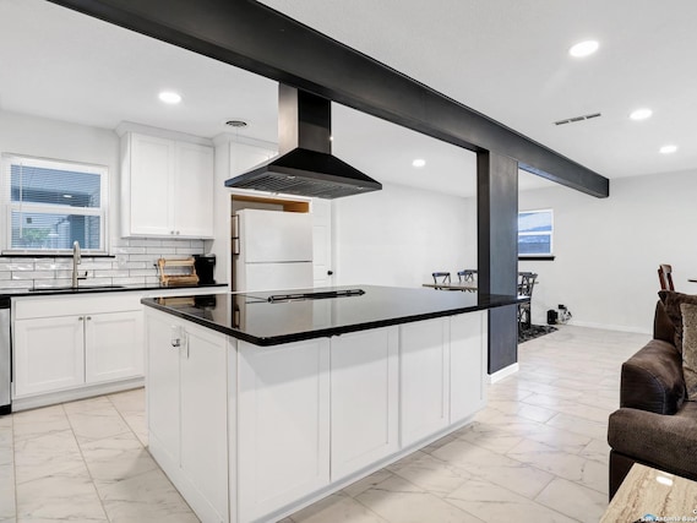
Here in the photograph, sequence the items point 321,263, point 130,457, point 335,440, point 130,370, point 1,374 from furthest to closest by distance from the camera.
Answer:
1. point 321,263
2. point 130,370
3. point 1,374
4. point 130,457
5. point 335,440

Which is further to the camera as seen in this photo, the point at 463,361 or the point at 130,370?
the point at 130,370

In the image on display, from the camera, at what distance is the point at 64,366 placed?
3.36m

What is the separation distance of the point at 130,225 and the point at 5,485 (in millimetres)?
2336

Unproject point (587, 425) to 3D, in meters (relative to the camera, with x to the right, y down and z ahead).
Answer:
(1.66, 1.14, 2.86)

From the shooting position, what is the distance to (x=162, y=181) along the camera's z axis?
4082mm

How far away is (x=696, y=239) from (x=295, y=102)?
6346 mm

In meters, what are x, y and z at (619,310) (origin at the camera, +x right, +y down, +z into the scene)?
(4.32, 0.78, 6.54)

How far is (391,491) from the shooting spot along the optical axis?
6.75ft

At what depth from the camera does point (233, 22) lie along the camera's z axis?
1.94m

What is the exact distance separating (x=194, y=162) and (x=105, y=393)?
234cm

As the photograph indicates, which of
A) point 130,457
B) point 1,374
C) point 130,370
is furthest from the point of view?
point 130,370

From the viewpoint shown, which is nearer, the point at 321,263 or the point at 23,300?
the point at 23,300

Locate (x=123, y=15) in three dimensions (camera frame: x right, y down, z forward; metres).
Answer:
(-0.90, -0.98, 1.66)

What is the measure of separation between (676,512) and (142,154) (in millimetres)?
4368

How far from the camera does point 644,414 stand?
68.6 inches

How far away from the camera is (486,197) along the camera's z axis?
373 centimetres

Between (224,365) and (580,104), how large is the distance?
3.41 metres

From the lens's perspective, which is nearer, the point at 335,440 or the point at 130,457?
the point at 335,440

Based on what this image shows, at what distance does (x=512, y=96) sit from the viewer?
318 centimetres

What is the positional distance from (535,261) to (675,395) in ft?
19.8

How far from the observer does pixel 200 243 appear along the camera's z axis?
4612 millimetres

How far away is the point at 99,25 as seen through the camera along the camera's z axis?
2.26 meters
